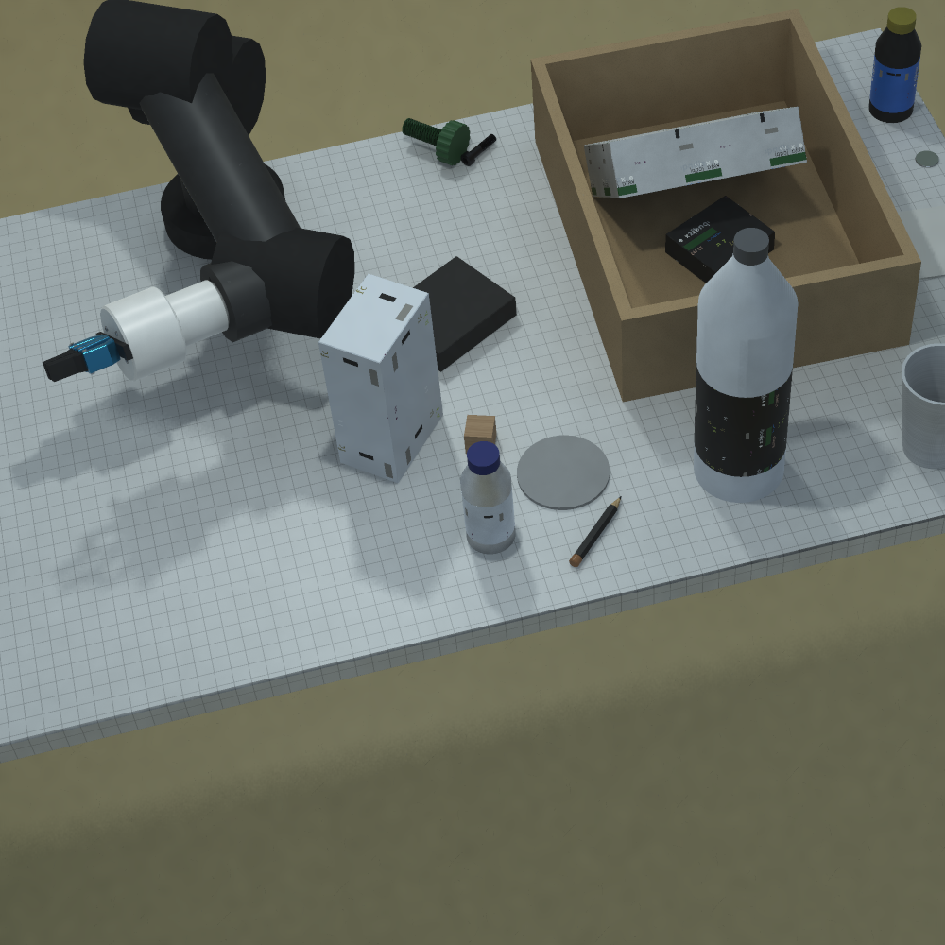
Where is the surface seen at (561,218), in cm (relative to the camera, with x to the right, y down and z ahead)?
(9.7, -27.6, 222.6)

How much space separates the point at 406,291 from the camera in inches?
76.01

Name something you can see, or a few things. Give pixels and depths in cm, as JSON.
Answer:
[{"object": "coin", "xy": [927, 159], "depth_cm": 224.9}, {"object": "bottle", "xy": [488, 500], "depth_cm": 188.9}]

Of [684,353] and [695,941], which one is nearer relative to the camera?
[684,353]

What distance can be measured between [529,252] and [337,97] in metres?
1.473

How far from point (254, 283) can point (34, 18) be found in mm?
2027

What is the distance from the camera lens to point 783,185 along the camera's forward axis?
2.237 m

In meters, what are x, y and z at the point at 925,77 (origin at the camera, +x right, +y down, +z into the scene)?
(0.777, -0.679, 3.516)

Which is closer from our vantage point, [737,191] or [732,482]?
[732,482]

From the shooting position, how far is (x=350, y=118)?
3.547m

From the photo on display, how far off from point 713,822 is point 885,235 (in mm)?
920

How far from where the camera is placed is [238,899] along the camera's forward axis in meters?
2.623

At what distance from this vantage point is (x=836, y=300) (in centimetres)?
201.0

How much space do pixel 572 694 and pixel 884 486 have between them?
0.898 m

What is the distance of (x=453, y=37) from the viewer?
3665 millimetres

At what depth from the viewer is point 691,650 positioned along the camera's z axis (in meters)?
2.815

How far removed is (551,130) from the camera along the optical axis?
2.173 meters

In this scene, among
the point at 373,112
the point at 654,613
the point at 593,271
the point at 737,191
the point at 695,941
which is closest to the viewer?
the point at 593,271
